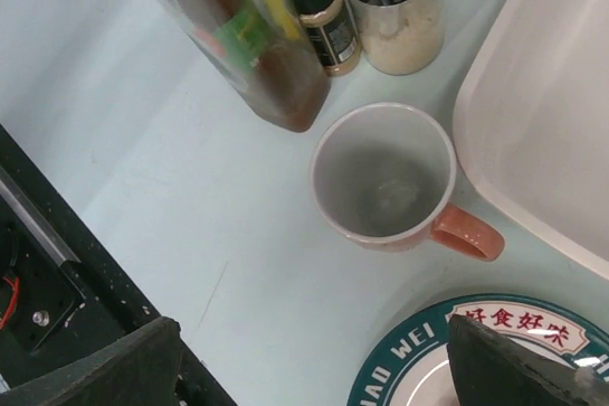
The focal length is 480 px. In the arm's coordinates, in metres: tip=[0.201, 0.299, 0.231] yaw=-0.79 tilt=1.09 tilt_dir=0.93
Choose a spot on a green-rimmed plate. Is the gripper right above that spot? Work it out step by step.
Green-rimmed plate: pixel (403, 389)
Where the gripper would land: (393, 344)
Error right in the image ≈ 0.006 m
Error up in the image ≈ -0.031 m
Image right, in the arm's axes = (cos(yaw), sin(yaw)) = (cos(-0.79), sin(-0.79)) = (0.704, -0.710)
Image up, in the arm's axes = (-sin(yaw), cos(yaw)) = (0.710, 0.704)
Move = error right · image right + error up · image up = 0.006 · (0.704, -0.710) + (-0.031) · (0.710, 0.704) = (-0.018, -0.026) m
Goal = tip + move = (0.201, 0.299) + (-0.018, -0.026) = (0.183, 0.273) m
Length of the move = √((-0.018)² + (-0.026)²) = 0.032 m
Lined up (within 0.02 m)? 0.032 ≥ 0.02, so no
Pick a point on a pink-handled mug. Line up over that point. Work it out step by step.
Pink-handled mug: pixel (384, 167)
Where the gripper would land: (393, 344)
Error right in the image ≈ 0.001 m
Error up in the image ≈ 0.120 m
Image right, in the arm's axes = (cos(yaw), sin(yaw)) = (cos(-0.79), sin(-0.79)) = (0.704, -0.710)
Image up, in the arm's axes = (-sin(yaw), cos(yaw)) = (0.710, 0.704)
Move = error right · image right + error up · image up = 0.001 · (0.704, -0.710) + 0.120 · (0.710, 0.704) = (0.086, 0.084) m
Goal = tip + move = (0.201, 0.299) + (0.086, 0.084) = (0.287, 0.383) m
Length of the move = √(0.086² + 0.084²) = 0.120 m
Lined up before moving (within 0.02 m)? 0.120 ≥ 0.02, so no
